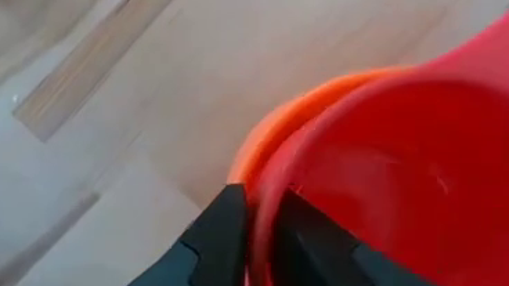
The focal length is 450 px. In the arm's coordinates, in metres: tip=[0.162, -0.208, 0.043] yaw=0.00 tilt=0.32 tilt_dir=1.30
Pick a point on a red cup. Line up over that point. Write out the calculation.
Red cup: at (450, 194)
Spot straight below the gripper: (233, 174)
Error right in the image ≈ 0.065 m
Error up in the image ≈ -0.003 m
Image right, in the arm's axes = (cos(yaw), sin(yaw)) = (cos(0.00), sin(0.00)) = (1.000, 0.000)
Image up, in the arm's axes = (-sin(yaw), cos(yaw)) = (0.000, 1.000)
Move = error right × image right + error up × image up = 0.065 × (1.000, 0.000) + (-0.003) × (0.000, 1.000) = (0.065, -0.003) m
New position = tip + move = (0.162, -0.208) + (0.065, -0.003) = (0.227, -0.211) m
Length of the move = √(0.065² + (-0.003)²) = 0.065 m
Lined up before the move (within 0.02 m)? 0.065 ≥ 0.02, so no
